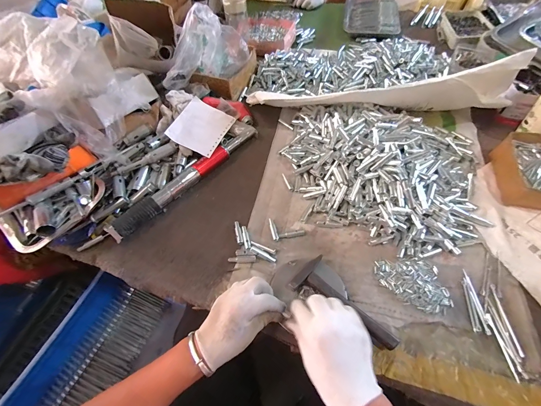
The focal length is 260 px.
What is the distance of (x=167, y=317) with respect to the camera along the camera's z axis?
0.719 m

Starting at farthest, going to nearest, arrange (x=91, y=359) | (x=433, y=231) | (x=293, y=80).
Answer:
(x=293, y=80) > (x=91, y=359) > (x=433, y=231)

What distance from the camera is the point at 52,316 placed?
79.6 centimetres

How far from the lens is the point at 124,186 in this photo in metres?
0.568

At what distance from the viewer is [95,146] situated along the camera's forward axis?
1.769 feet

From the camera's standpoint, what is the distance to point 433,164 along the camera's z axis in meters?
0.516

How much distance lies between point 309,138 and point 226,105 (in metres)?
0.237

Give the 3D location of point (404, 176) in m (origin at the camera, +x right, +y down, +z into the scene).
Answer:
(0.250, -0.049, 0.475)

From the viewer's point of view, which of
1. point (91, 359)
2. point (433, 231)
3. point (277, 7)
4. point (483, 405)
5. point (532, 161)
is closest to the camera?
point (483, 405)

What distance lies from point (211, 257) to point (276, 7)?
1089 millimetres

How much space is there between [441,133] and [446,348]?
464 millimetres

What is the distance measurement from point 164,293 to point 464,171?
668 millimetres

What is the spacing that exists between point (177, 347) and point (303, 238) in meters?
0.277

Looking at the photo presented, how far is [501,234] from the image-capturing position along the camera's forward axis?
48.5cm

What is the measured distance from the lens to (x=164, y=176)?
59.0cm

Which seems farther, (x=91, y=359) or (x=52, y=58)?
(x=91, y=359)

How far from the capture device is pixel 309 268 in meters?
0.445

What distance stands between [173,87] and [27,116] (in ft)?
0.967

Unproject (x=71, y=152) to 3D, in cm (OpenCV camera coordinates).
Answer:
(-39.1, -10.0, 50.2)

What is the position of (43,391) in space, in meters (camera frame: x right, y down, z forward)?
(-0.516, 0.427, 0.581)

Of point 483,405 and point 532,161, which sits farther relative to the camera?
point 532,161

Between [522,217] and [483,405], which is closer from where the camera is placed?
[483,405]

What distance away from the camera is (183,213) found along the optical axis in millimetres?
548
